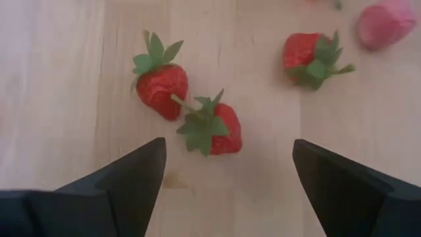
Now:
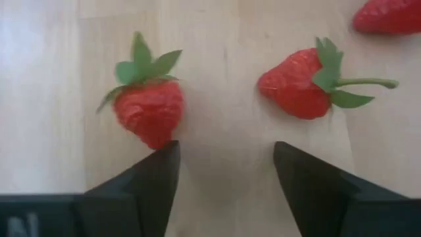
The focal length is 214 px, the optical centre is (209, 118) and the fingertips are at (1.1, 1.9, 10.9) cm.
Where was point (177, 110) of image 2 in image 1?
[184, 87]
